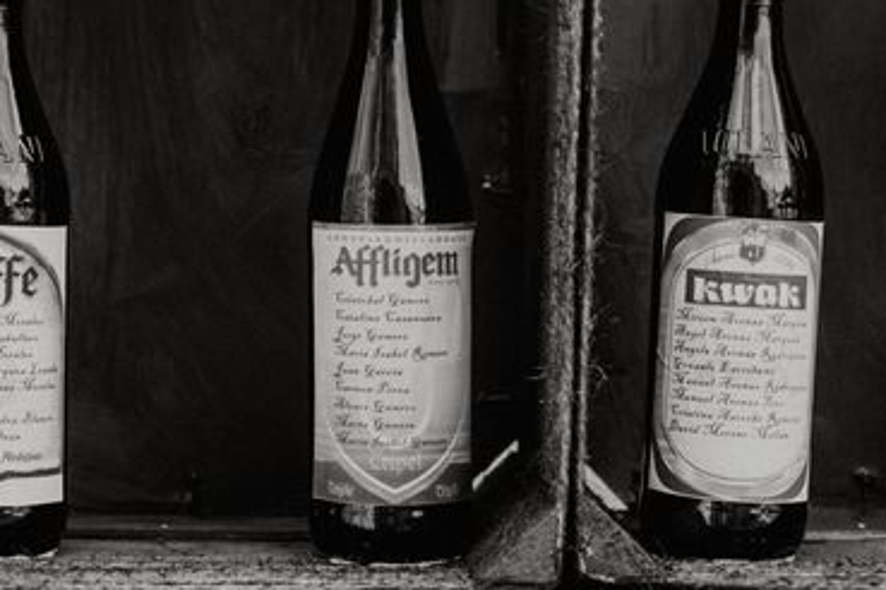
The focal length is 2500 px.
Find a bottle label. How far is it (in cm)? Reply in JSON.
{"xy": [735, 358], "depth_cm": 103.7}
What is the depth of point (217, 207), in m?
1.220
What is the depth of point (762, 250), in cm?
103.7
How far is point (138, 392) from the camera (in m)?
1.223
